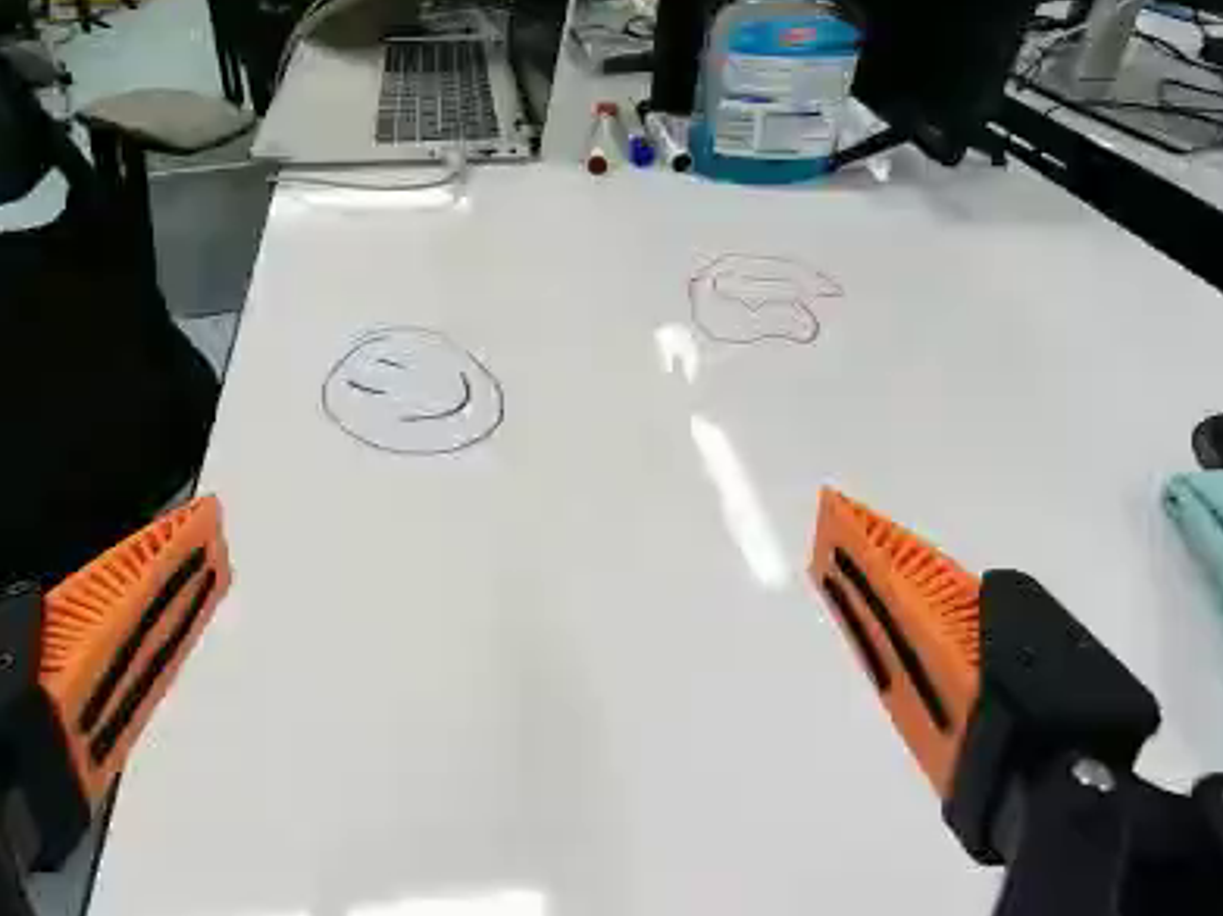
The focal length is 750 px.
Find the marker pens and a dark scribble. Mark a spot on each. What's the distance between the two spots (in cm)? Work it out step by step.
Marker pens: at (642, 145), depth ≈ 59.9 cm
Dark scribble: at (414, 389), depth ≈ 38.3 cm
Gap across the image ≈ 24.0 cm
Depth gap = 59.9 − 38.3 = 21.6 cm
Distance = √(gap across the image² + depth gap²) = √(24.0² + 21.6²) = 32.3 cm
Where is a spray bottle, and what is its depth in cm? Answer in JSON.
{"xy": [774, 89], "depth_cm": 53.0}
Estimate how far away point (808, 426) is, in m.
0.36
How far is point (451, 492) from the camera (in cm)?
32.7
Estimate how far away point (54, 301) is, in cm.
75.2
